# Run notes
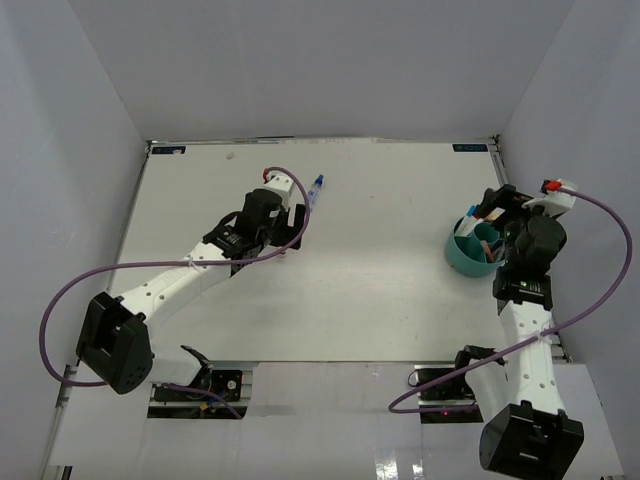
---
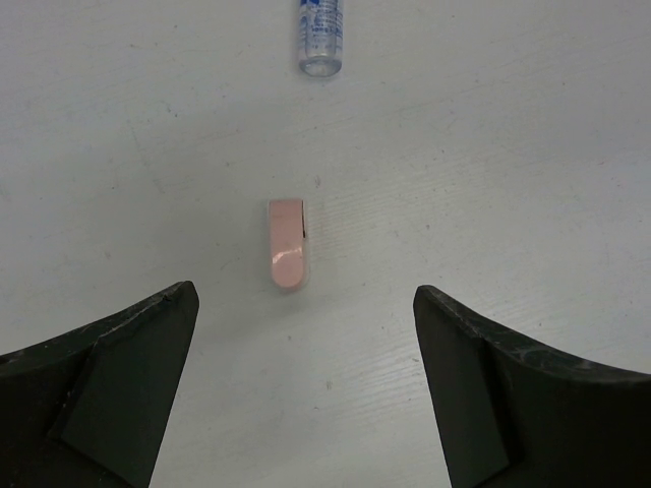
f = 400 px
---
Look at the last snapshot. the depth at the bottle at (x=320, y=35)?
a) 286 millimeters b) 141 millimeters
a
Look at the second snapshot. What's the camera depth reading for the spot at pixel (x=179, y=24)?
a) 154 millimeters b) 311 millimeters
b
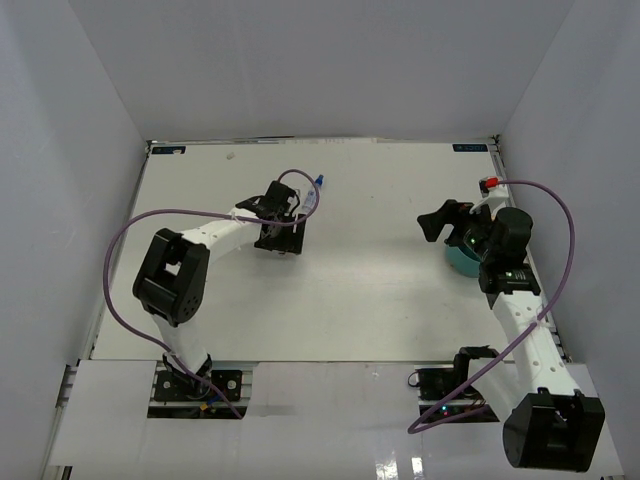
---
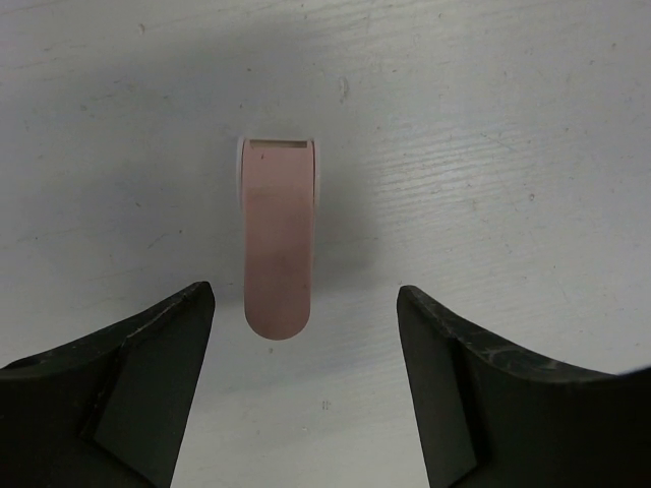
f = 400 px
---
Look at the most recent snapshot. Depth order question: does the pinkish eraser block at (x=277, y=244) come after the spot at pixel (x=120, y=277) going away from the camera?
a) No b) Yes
a
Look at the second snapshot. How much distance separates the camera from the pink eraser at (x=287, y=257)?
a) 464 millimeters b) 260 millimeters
b
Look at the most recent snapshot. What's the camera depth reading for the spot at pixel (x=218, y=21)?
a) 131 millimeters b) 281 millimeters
a
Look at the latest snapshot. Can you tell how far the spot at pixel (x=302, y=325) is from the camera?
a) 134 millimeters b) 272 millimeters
a
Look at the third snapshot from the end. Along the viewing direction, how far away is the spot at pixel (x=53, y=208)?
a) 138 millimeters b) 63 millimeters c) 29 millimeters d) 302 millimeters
d
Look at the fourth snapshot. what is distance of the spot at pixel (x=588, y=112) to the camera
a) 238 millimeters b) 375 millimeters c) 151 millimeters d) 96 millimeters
c
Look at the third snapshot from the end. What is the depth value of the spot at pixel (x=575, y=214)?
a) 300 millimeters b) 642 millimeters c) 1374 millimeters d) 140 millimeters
a
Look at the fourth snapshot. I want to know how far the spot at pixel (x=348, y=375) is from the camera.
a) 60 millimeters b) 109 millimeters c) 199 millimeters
c
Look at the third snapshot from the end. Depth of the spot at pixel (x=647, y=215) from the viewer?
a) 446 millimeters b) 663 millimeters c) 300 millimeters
c
